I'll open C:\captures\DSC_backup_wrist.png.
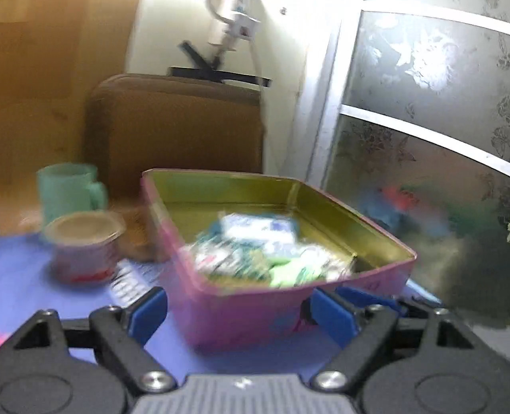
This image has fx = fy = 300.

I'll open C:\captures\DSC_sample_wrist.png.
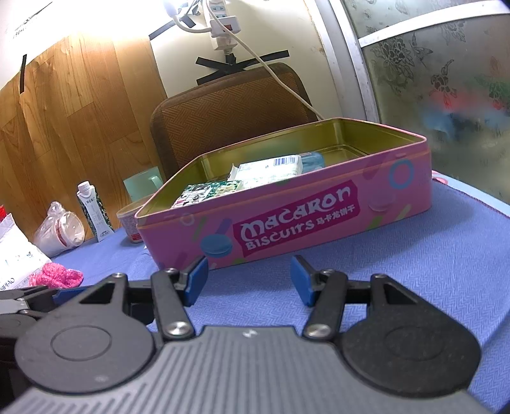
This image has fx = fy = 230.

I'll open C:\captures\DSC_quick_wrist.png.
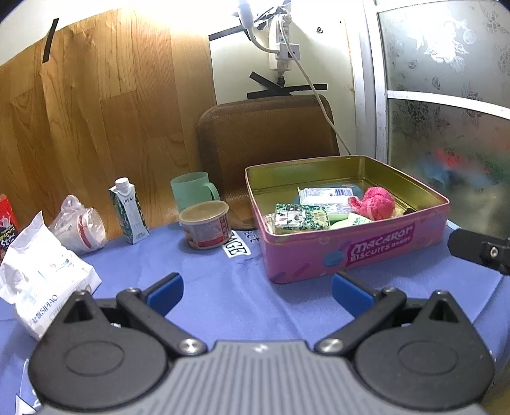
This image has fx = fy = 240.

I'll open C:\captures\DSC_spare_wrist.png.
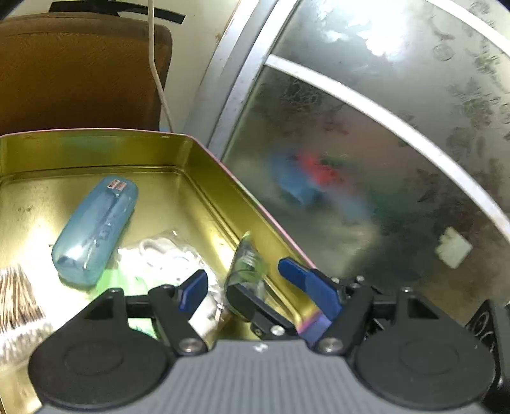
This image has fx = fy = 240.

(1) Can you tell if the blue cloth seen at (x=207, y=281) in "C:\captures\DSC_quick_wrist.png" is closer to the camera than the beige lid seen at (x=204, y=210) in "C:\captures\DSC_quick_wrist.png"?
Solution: Yes
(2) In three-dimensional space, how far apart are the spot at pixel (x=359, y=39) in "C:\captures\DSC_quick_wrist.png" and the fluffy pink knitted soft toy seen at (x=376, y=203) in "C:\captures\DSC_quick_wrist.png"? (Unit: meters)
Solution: About 0.541 m
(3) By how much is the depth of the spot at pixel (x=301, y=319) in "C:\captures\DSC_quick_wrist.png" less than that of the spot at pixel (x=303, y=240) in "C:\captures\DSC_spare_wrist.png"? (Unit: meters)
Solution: 0.220 m
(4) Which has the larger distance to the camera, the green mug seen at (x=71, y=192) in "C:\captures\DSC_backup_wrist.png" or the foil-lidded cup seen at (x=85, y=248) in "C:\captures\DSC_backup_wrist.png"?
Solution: The green mug
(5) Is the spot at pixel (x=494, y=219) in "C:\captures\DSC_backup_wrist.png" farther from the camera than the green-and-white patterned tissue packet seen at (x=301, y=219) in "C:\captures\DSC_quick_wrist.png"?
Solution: Yes
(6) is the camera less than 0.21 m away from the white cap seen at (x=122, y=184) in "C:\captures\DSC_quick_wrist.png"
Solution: No
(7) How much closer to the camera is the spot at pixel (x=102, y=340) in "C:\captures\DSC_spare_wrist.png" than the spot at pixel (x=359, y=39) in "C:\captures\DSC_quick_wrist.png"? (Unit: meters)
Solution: 0.447 m
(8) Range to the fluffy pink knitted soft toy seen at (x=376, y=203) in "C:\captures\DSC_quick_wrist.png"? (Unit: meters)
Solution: About 0.324 m
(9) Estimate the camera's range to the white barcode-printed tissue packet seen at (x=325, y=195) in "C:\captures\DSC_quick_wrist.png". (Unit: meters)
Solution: About 0.394 m
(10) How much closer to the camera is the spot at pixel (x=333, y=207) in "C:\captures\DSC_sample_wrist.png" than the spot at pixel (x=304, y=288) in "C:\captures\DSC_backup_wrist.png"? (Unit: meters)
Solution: 0.057 m
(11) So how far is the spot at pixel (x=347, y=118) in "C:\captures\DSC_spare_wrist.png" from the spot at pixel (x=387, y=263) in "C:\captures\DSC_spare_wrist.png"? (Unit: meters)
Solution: About 0.259 m
